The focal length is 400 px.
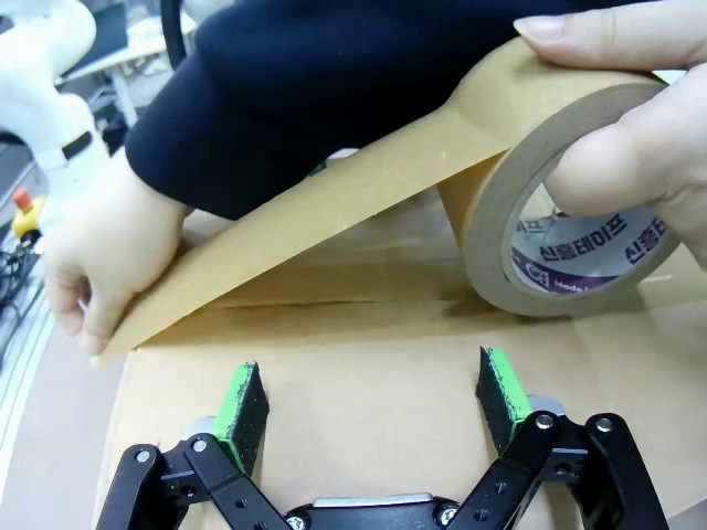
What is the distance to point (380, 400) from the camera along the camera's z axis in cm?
14.2

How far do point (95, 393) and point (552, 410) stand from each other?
31.6 centimetres

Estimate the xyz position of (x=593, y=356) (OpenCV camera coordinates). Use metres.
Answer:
(0.101, 0.034, 0.145)

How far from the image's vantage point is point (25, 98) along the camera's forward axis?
351 mm

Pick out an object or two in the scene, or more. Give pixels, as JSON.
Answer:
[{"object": "tape roll", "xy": [502, 237]}]

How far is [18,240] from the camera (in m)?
0.60

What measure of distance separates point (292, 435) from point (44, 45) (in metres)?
0.55

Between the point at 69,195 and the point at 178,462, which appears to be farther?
the point at 69,195

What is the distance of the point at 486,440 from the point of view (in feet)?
0.42

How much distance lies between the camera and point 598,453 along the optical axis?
0.08m

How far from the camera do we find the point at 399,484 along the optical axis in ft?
0.41

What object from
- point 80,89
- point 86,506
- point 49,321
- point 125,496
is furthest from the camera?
point 80,89

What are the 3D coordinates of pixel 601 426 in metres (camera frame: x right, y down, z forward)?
(0.066, 0.041, 0.087)

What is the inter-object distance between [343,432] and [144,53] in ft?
5.13

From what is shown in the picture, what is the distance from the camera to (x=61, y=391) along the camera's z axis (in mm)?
265

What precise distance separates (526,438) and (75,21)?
25.55 inches

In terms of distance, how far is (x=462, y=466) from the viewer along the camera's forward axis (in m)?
0.12

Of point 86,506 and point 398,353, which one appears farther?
point 86,506
